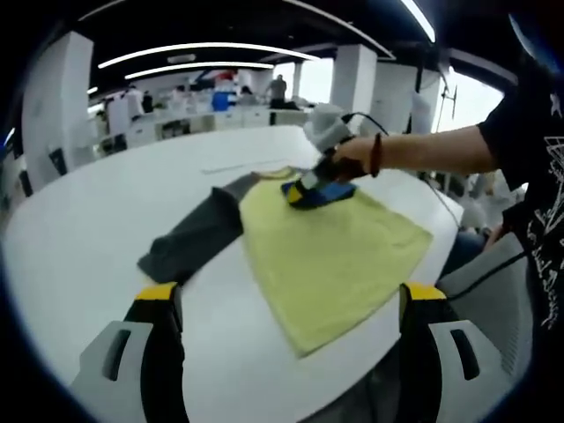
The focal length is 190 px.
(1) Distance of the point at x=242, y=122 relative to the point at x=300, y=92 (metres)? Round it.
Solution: 4.38
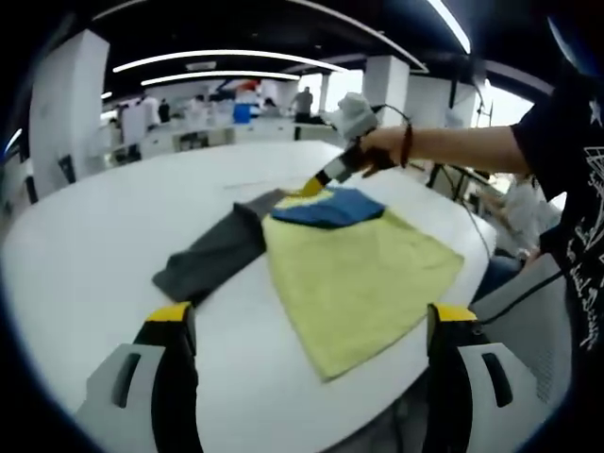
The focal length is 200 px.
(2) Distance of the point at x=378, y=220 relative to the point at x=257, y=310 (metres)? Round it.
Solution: 0.34
